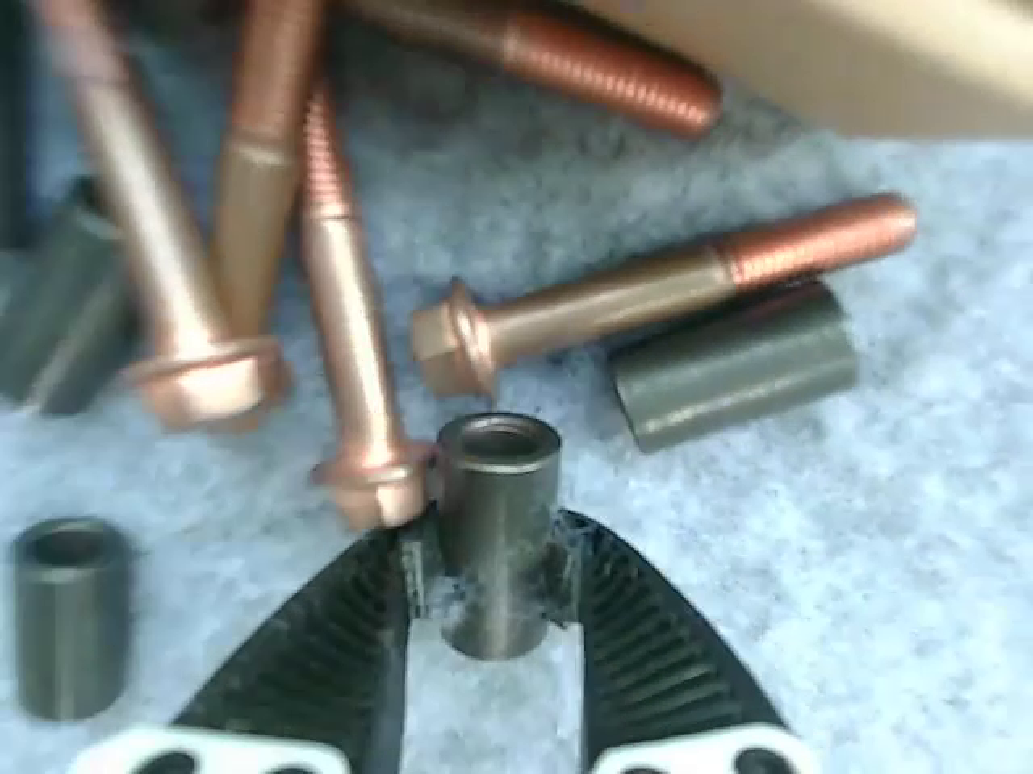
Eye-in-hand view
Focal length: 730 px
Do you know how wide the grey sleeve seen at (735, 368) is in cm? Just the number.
1.9

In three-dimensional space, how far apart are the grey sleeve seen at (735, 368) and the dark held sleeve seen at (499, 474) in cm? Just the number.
4.2

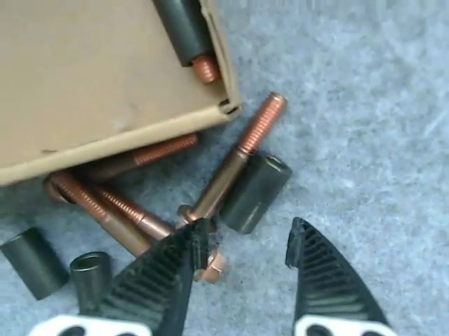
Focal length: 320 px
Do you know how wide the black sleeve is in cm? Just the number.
1.8

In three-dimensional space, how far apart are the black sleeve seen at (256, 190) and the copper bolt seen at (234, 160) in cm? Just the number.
1.6

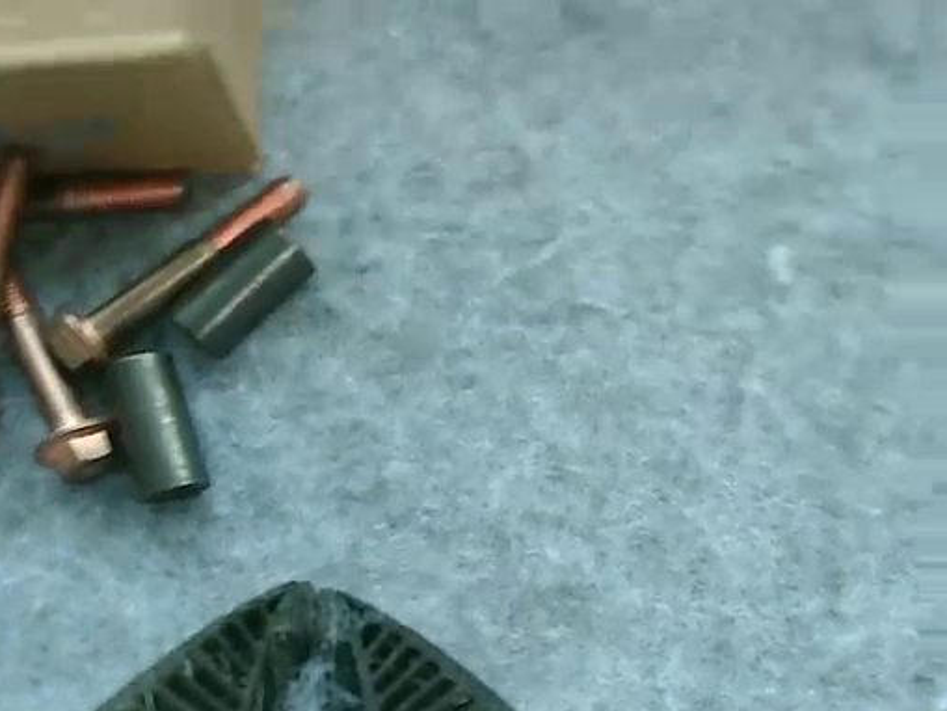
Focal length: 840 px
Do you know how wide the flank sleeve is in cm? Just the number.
1.8

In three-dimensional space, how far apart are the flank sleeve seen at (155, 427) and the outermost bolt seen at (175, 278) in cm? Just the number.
3.9

